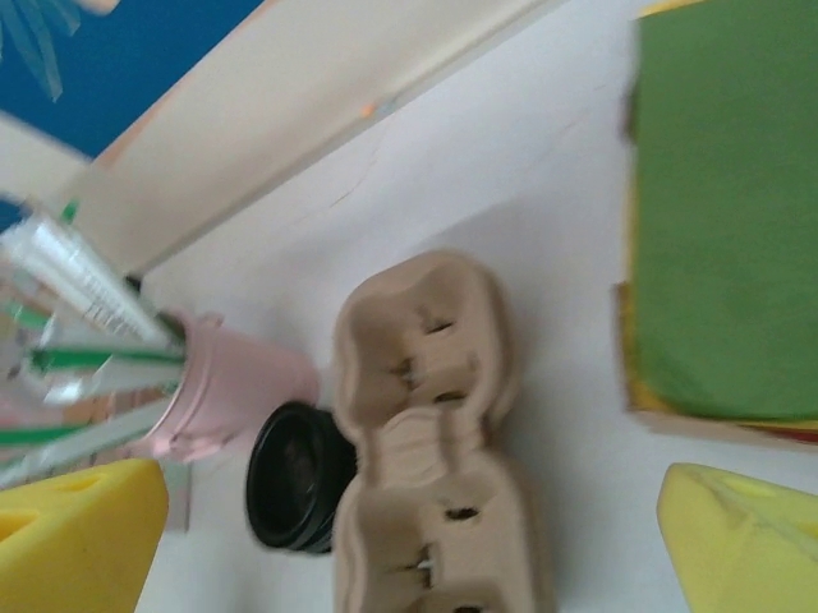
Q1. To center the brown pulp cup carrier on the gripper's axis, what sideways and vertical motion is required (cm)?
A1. Right: 1.4 cm, then down: 16.1 cm

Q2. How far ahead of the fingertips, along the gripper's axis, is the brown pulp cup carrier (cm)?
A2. 11.7 cm

